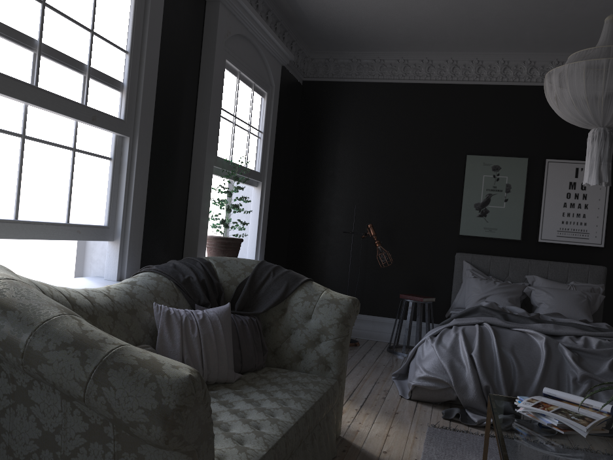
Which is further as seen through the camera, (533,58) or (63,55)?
(533,58)

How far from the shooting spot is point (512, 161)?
7.47 meters

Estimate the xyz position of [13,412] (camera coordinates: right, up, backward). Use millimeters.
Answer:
(-960, -598, -1886)

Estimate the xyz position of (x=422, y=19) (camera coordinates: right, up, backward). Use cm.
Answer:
(132, 239, -666)

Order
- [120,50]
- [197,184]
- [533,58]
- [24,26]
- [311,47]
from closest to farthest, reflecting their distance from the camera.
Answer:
[24,26] → [120,50] → [197,184] → [533,58] → [311,47]

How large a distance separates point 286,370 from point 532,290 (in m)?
4.23

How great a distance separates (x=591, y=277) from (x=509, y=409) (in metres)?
4.86

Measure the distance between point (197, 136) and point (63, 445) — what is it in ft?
11.9

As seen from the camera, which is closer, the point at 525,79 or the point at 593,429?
the point at 593,429

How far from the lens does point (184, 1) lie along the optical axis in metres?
4.77

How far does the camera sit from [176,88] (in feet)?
15.7

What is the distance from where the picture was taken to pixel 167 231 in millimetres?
4825

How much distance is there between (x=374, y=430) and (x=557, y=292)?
11.9 feet

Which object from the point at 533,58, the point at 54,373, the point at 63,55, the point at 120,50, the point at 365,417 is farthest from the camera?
the point at 533,58

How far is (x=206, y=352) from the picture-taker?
323 cm

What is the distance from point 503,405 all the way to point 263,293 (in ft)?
5.62

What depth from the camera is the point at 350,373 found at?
19.1ft

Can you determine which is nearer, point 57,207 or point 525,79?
point 57,207

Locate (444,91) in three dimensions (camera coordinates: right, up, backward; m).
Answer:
(1.84, 1.84, -7.76)

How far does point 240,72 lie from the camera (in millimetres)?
5826

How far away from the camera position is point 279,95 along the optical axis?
734 centimetres

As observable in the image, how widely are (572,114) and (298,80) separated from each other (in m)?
4.79

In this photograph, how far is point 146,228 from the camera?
448 cm
